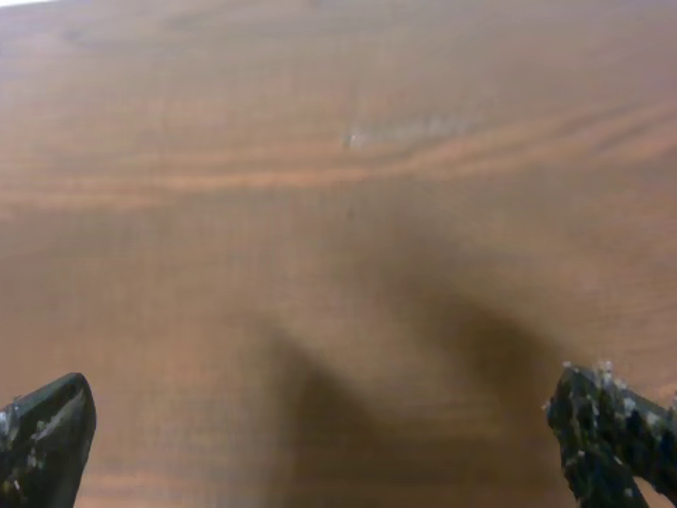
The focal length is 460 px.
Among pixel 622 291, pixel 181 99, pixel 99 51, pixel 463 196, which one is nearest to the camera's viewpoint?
pixel 622 291

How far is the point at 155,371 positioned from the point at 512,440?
0.506 ft

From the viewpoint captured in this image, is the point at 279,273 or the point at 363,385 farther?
the point at 279,273

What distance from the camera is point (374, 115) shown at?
0.313m

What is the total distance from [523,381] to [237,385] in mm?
122

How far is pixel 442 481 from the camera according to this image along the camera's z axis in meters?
0.173

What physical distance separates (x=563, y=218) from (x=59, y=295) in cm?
27.0

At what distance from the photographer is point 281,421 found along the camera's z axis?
7.44 inches

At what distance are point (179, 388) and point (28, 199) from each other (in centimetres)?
18.1

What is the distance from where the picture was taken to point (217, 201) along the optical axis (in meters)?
0.272

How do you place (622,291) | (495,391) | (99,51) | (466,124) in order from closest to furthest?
(495,391) < (622,291) < (466,124) < (99,51)

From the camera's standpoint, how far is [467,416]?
187mm

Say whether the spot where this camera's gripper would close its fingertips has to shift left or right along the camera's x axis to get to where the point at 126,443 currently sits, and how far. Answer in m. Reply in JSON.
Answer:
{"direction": "left", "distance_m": 0.083}

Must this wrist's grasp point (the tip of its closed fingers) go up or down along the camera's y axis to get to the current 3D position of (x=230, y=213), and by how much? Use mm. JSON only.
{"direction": "up", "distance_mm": 58}

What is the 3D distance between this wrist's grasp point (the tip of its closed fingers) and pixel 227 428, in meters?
0.109

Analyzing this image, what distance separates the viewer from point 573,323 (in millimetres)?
209

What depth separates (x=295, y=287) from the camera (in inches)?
9.05

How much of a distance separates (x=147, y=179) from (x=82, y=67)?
178 millimetres

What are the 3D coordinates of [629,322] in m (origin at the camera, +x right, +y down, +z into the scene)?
(0.128, 0.030, 0.208)

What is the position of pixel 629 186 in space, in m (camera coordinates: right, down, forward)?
(0.159, -0.037, 0.258)

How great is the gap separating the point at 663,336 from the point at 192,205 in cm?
24.6

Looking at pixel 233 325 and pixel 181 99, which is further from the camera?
pixel 181 99

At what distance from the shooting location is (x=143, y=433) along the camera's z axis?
0.617 ft

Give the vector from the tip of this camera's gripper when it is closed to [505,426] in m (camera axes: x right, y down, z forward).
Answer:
(0.071, 0.034, 0.089)

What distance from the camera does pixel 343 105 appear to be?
323mm

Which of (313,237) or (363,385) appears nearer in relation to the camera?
(363,385)

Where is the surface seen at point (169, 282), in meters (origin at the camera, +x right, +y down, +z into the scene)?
(-0.089, 0.015, 0.236)
